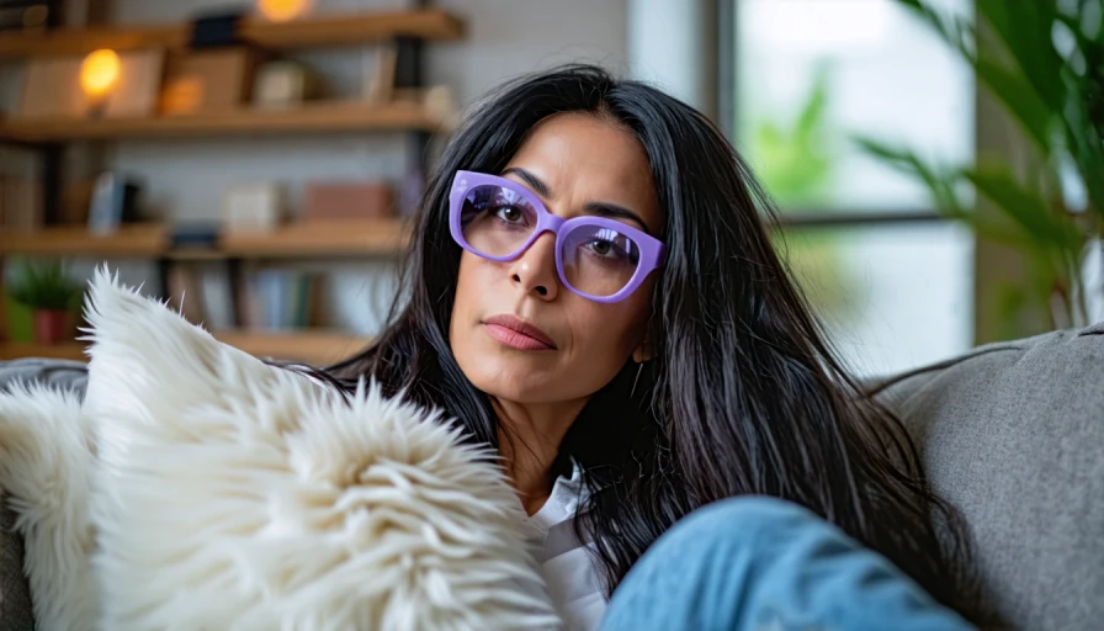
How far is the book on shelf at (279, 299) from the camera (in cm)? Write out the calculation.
Opposite edges: (246, 299), (312, 299)
Actual size: about 25.0 cm
Size in the image = 312 - 246 = 66 px
Focal length: about 960 px
Distance = focal length * actual size / size in the image = 960 * 25.0 / 66 = 363.6 cm
